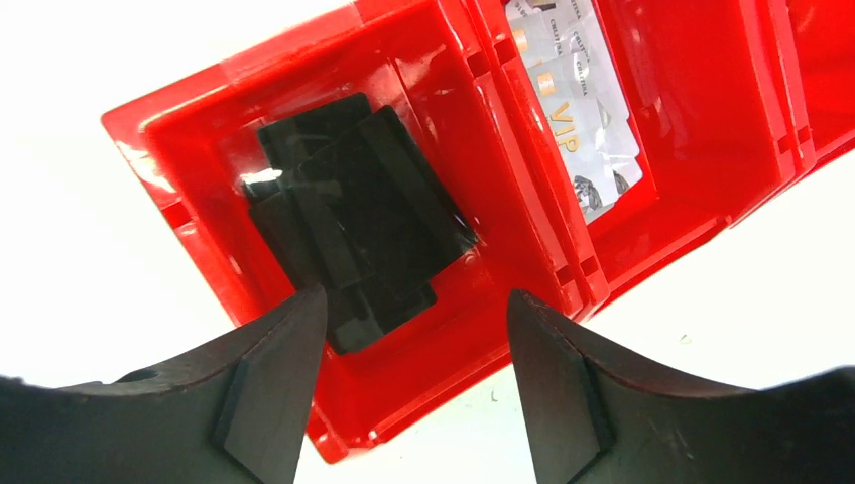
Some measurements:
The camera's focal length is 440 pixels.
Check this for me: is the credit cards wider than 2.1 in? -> yes
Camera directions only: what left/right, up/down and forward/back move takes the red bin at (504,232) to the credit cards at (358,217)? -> left: 2.7 in / up: 0.3 in / forward: 0.6 in
